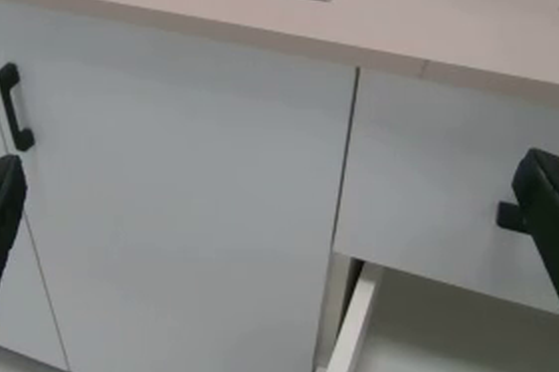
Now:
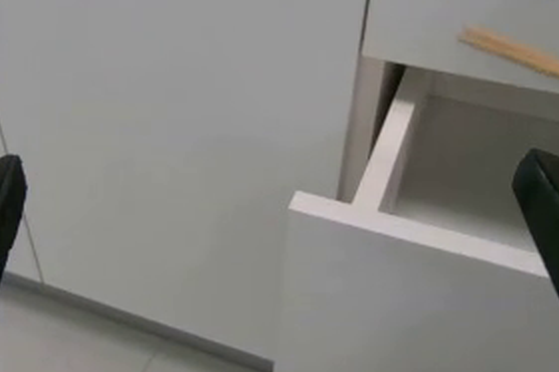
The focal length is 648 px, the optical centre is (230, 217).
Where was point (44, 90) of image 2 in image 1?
[77, 241]
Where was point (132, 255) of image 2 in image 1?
[147, 361]
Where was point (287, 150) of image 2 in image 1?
[275, 305]
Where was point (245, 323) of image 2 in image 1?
out of view
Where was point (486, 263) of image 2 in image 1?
out of view
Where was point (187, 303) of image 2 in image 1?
out of view
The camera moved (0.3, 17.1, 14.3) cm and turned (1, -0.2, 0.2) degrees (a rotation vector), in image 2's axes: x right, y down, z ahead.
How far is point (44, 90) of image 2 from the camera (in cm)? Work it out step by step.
Match in image 1: (77, 241)
Lens distortion: small
Corrected for the turn = (77, 241) rotated by (-1, 0.2, -0.2) degrees = (79, 253)
Disparity in y = 253 - 90 = 163 px
Pixels from centre = 253 - 217 = 36 px
Depth = (focal length * move down - pixels from centre * move ahead) / disparity = (648 * 17.1 - 36 * 14.3) / 163 = (11080.8 - 514.8) / 163 = 10566 / 163 = 64.8 cm
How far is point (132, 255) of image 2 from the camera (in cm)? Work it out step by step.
Match in image 1: (147, 361)
Lens distortion: small
Corrected for the turn = (147, 361) rotated by (-1, 0.2, -0.2) degrees = (149, 373)
Disparity in y = 373 - 255 = 118 px
Pixels from centre = 373 - 217 = 156 px
Depth = (focal length * move down - pixels from centre * move ahead) / disparity = (648 * 17.1 - 156 * 14.3) / 118 = (11080.8 - 2230.8) / 118 = 8850 / 118 = 75.0 cm
